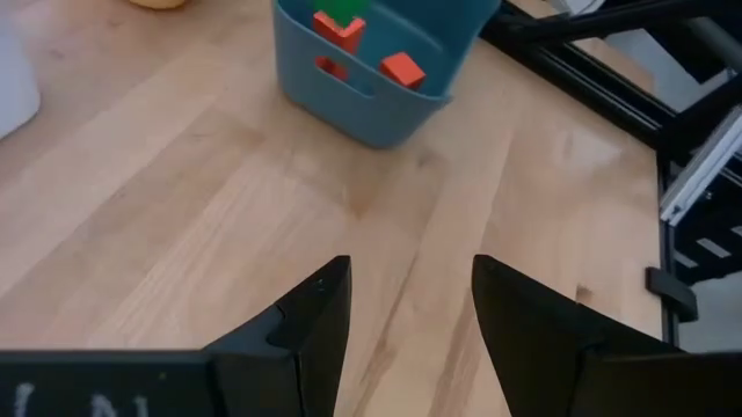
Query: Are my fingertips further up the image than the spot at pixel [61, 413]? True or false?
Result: true
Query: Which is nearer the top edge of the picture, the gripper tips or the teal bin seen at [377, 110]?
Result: the teal bin seen at [377, 110]
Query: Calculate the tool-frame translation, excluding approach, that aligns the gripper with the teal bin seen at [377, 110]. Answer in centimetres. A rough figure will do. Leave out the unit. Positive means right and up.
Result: -1, 3
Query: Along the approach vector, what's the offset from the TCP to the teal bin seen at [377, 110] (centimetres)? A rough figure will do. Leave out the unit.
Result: 18
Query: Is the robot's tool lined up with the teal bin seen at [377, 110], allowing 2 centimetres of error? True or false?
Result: false
